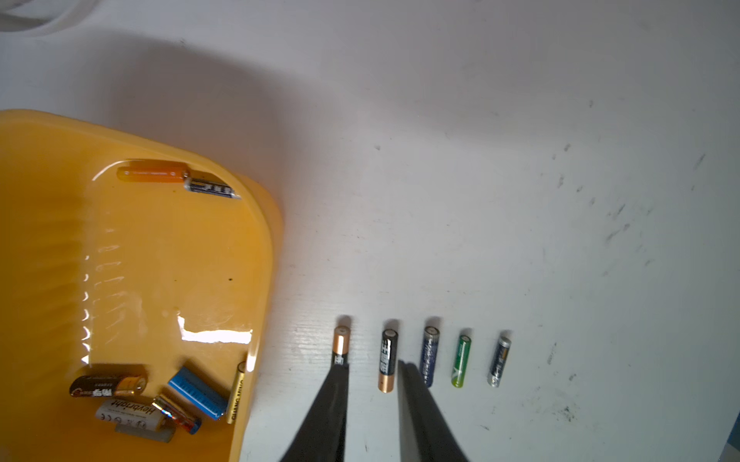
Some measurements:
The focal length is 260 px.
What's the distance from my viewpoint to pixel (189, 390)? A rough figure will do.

210 mm

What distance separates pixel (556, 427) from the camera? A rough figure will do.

256 mm

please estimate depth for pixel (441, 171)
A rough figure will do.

204 mm

